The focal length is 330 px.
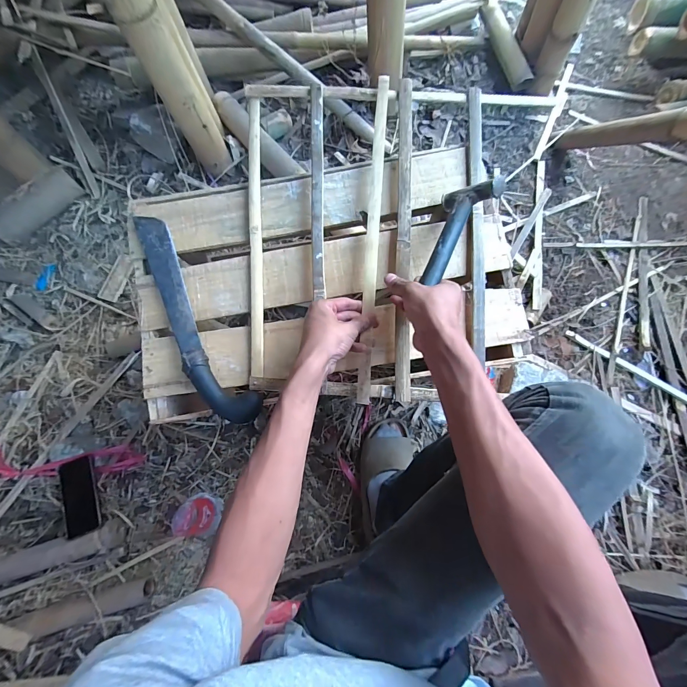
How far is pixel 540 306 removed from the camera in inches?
32.53

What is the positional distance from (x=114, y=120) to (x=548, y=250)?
1397mm

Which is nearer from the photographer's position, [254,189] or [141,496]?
[254,189]

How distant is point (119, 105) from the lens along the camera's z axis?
1089 millimetres

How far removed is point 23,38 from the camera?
75.2cm

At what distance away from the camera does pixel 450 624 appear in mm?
335

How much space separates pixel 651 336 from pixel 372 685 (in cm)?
96.2

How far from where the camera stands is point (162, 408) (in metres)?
0.50

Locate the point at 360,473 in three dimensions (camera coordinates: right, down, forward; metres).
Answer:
(0.038, 0.286, 0.727)

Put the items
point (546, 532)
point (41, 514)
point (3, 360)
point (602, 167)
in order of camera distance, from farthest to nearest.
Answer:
point (602, 167) → point (3, 360) → point (41, 514) → point (546, 532)

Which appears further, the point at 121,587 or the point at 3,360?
the point at 3,360

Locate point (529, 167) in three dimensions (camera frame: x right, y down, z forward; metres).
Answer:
(0.557, -0.527, 0.985)

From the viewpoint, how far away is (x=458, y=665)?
0.35 meters

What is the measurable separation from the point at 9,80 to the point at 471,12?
1.46m

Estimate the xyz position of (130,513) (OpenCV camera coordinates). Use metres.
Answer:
(-0.475, 0.381, 0.736)

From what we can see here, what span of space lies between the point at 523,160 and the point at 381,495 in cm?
101.0

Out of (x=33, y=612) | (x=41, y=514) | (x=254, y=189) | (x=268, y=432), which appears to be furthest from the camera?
(x=41, y=514)

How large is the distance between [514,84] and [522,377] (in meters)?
0.91

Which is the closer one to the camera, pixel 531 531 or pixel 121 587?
pixel 531 531

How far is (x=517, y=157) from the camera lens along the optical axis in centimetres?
98.2

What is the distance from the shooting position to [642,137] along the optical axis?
0.73m

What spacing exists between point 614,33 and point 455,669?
1.88 meters

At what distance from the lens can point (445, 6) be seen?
1.05m
